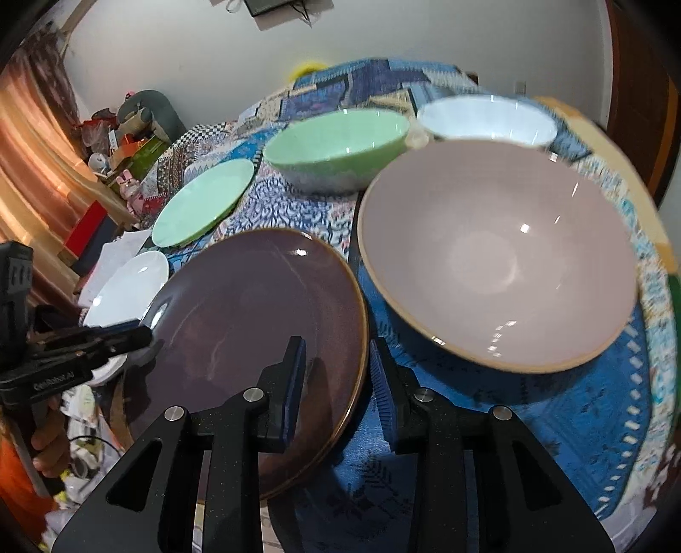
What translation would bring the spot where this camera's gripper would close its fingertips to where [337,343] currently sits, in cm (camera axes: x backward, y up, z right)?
(0.2, 0.7, 0.1)

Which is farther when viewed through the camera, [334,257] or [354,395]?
[334,257]

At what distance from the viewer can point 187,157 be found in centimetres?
80.0

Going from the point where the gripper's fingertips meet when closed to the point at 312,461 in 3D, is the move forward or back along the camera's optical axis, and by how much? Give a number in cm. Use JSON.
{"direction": "back", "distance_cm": 3.6}

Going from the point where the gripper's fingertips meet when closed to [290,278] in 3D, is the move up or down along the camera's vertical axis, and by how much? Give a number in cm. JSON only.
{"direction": "up", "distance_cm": 3.9}

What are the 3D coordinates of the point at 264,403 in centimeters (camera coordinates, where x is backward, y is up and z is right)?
(-7.3, -3.7, -2.1)

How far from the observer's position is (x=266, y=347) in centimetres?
14.7

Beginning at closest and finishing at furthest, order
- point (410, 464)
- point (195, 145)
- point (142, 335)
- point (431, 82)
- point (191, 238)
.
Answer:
point (410, 464) < point (142, 335) < point (191, 238) < point (431, 82) < point (195, 145)

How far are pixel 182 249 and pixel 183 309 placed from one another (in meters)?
0.140

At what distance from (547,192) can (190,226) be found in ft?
1.275

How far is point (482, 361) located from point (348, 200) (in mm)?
172

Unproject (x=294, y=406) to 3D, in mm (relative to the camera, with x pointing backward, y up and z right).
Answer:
(-82, -42, -13)

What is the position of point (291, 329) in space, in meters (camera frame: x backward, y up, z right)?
(-0.148, -0.027, -0.024)

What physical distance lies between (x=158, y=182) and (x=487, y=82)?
1787 millimetres

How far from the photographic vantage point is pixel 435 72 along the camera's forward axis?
1.514ft

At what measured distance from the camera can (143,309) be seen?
9.25 inches

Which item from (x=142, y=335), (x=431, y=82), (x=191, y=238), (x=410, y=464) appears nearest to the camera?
(x=410, y=464)

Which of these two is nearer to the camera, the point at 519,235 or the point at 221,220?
the point at 519,235

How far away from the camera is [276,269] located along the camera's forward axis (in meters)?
0.174

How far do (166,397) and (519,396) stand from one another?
0.684 ft

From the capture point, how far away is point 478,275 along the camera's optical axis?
0.140 m

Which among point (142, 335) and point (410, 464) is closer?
point (410, 464)

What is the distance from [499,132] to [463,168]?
0.146m

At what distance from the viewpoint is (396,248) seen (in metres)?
0.135

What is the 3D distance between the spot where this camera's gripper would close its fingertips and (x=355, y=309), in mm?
25

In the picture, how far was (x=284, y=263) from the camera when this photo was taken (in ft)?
0.565

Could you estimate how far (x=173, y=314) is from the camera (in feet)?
0.607
